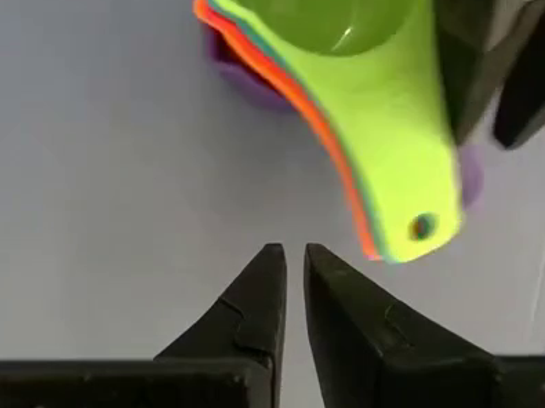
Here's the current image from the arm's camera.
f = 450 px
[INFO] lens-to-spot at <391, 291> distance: 21.4 centimeters
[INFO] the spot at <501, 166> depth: 22.2 centimeters
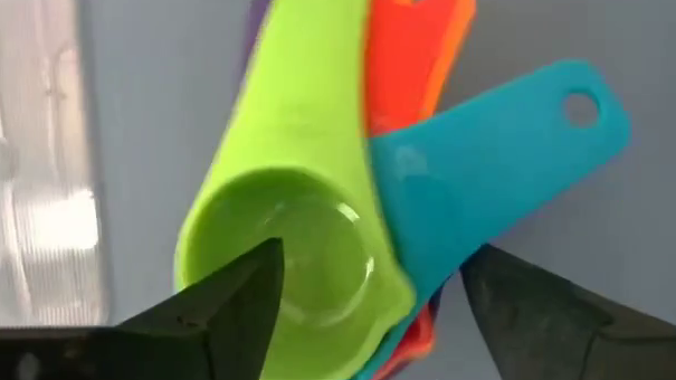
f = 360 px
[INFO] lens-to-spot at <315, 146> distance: 10.6 centimeters
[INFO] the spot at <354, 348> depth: 11.1 centimeters
